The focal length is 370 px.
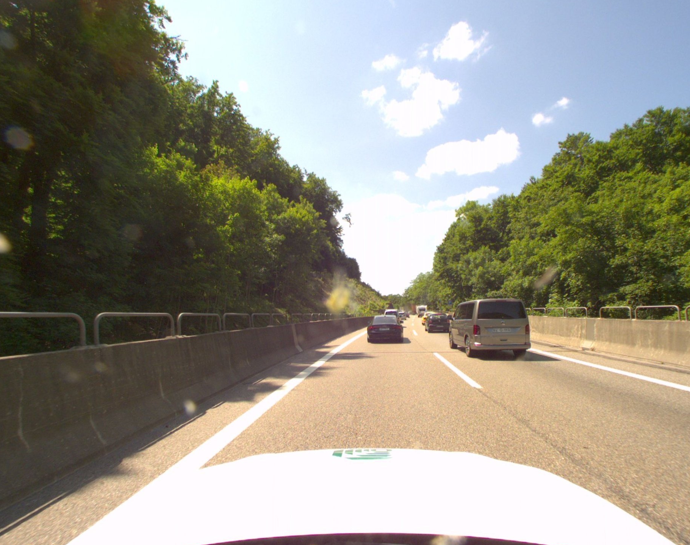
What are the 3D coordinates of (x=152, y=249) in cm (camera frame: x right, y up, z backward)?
(-1450, 157, -2858)

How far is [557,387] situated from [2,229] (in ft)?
69.4

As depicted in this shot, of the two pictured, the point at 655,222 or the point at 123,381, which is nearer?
the point at 123,381

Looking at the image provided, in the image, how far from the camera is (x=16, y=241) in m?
16.6

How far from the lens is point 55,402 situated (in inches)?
145

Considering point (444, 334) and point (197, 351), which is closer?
point (197, 351)

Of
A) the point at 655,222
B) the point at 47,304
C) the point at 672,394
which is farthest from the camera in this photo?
the point at 655,222

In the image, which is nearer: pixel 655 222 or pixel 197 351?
pixel 197 351

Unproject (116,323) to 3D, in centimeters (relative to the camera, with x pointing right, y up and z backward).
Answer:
(-1294, -292, -2111)

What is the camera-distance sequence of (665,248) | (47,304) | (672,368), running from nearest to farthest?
(672,368) < (47,304) < (665,248)

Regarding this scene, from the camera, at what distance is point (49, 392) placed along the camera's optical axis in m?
3.66

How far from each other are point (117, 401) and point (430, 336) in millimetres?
19948

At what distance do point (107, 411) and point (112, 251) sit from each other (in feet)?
68.4

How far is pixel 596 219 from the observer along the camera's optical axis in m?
23.2

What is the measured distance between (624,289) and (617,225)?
470 centimetres

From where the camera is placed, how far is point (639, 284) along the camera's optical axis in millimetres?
19202

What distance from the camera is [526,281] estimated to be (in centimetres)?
3182

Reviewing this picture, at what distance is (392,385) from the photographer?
7.44 metres

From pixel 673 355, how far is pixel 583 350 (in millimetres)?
3697

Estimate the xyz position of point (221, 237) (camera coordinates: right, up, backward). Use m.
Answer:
(-10.25, 2.74, -31.32)

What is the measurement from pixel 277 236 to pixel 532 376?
42.9m

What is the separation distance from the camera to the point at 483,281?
4976cm

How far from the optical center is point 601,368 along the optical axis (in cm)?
889
